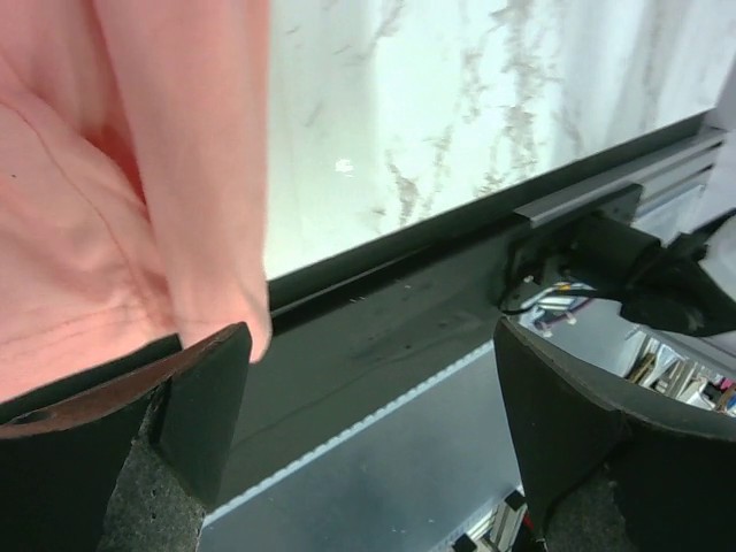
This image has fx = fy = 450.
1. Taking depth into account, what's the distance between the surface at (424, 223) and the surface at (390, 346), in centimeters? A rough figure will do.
9 cm.
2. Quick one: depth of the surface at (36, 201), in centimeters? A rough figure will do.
15 cm.
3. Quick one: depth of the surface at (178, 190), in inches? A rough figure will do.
6 in.
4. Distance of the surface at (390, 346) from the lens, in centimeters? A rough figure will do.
32 cm.
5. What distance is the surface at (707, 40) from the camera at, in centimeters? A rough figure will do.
41 cm.
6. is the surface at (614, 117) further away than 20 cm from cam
Yes.
